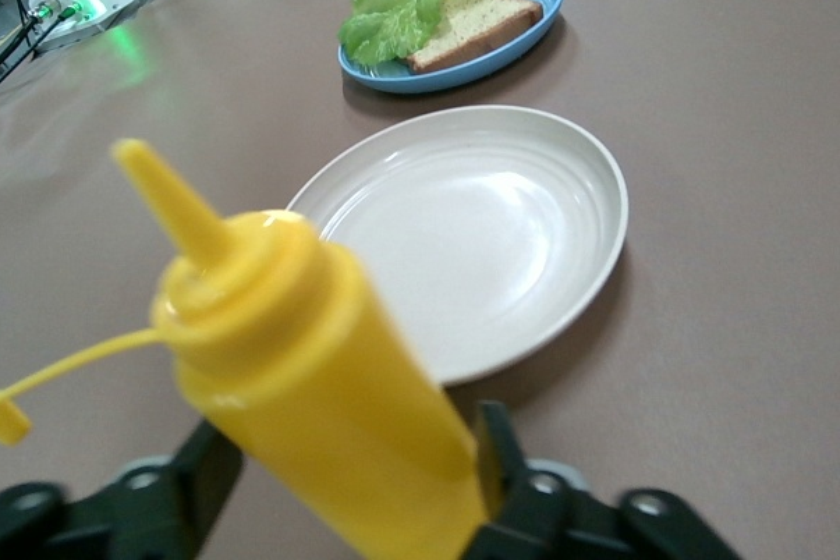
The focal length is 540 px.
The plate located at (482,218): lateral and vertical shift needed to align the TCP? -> 6.0 centimeters to the right and 4.8 centimeters up
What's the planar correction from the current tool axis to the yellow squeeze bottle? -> 1.0 centimeters to the left and 4.2 centimeters up
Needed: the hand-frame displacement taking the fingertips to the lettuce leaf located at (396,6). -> 1.3 centimeters to the right, 22.2 centimeters up and 35.3 centimeters forward
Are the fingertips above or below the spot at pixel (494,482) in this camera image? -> above
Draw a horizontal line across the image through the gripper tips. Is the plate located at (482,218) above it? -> yes
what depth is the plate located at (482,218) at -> 30.7 centimeters
